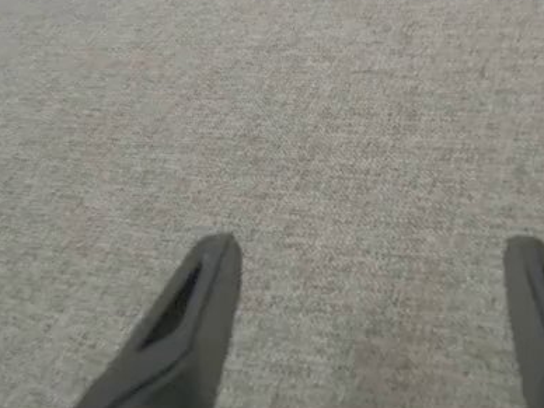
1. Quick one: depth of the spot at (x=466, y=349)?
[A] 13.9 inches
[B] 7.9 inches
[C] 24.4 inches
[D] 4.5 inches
[D] 4.5 inches
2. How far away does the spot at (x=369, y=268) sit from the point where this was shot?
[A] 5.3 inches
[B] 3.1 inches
[A] 5.3 inches
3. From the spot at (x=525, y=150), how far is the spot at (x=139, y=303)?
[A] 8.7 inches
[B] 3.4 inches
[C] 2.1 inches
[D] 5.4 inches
[B] 3.4 inches
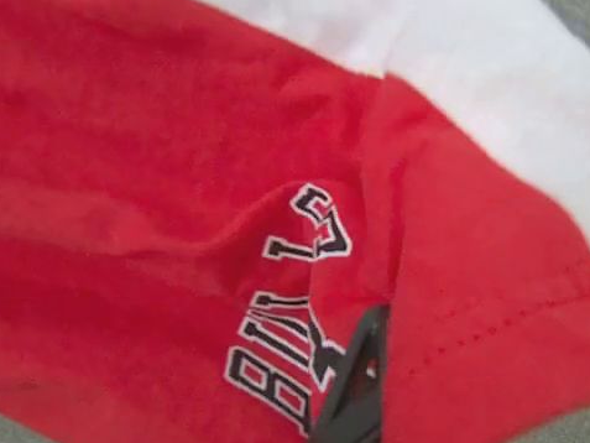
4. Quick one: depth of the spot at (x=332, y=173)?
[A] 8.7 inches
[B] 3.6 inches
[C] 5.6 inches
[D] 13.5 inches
[C] 5.6 inches
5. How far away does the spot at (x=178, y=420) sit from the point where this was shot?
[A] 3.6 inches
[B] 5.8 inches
[B] 5.8 inches
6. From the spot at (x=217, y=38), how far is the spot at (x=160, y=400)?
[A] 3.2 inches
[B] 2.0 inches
[A] 3.2 inches
